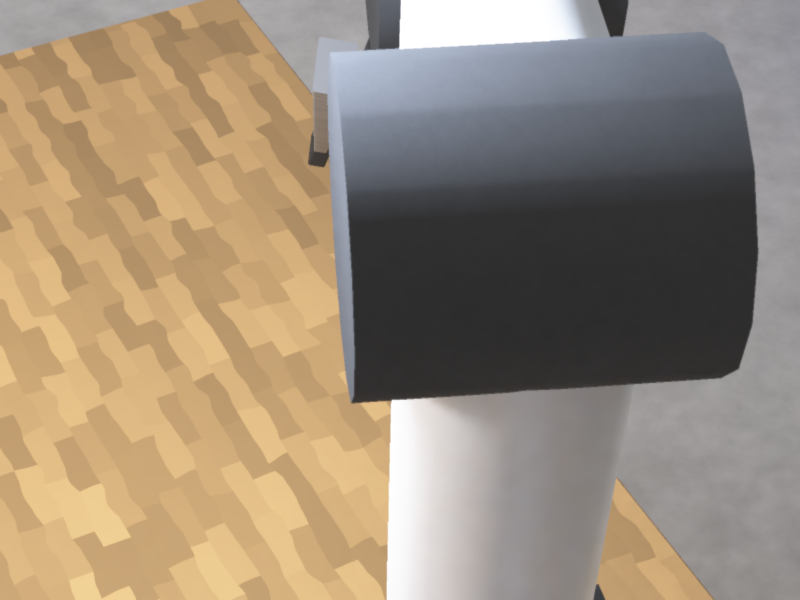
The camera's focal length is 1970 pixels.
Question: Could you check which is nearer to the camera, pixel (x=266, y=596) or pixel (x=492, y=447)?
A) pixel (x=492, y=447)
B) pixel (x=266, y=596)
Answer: A

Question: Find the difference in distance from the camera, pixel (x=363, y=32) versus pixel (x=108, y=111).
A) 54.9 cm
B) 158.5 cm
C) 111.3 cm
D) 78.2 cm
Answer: B

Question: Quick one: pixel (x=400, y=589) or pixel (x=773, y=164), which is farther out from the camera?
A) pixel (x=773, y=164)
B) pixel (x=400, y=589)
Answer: A

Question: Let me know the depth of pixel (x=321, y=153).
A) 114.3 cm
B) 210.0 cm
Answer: A

